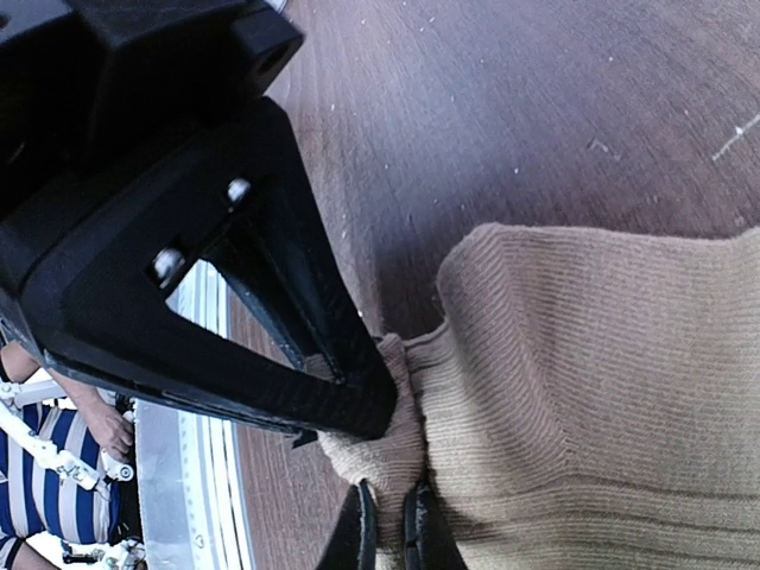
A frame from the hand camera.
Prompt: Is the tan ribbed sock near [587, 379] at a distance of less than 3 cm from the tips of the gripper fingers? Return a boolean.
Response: false

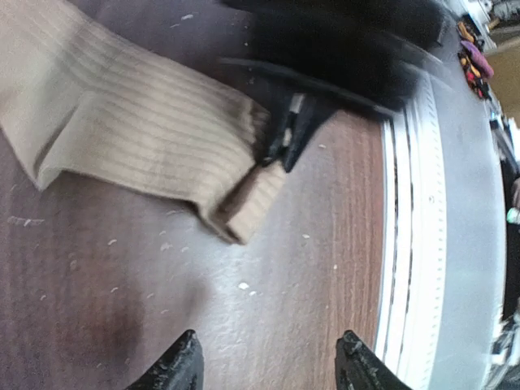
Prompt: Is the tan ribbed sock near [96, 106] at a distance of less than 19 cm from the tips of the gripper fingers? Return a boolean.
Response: true

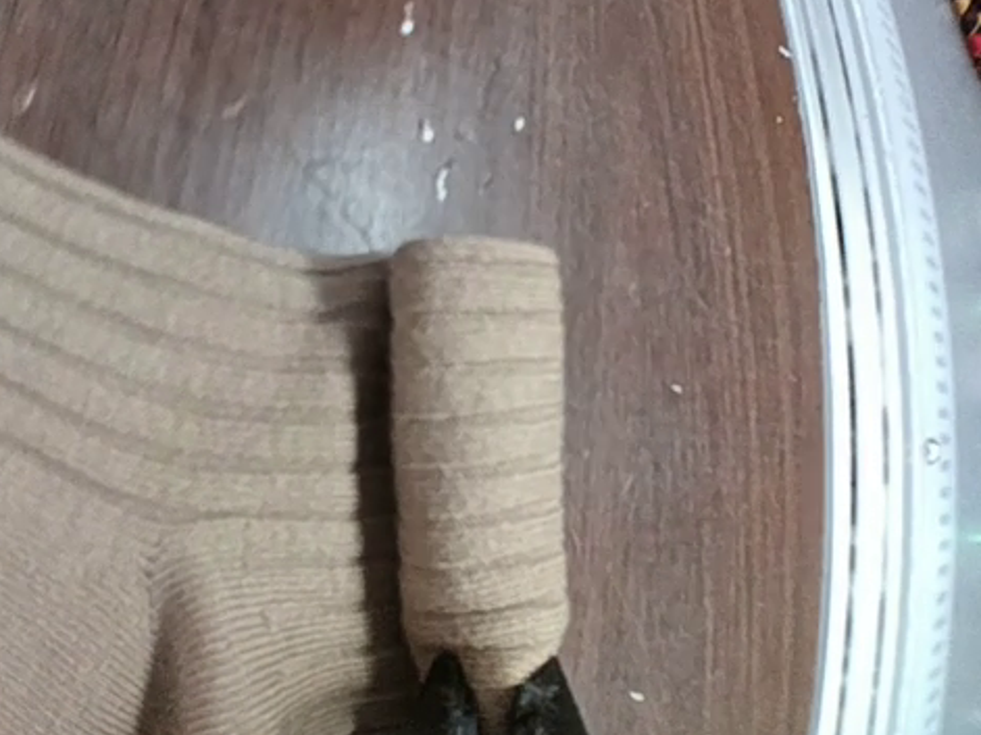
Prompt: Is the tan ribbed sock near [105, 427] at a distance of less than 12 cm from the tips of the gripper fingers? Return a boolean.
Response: true

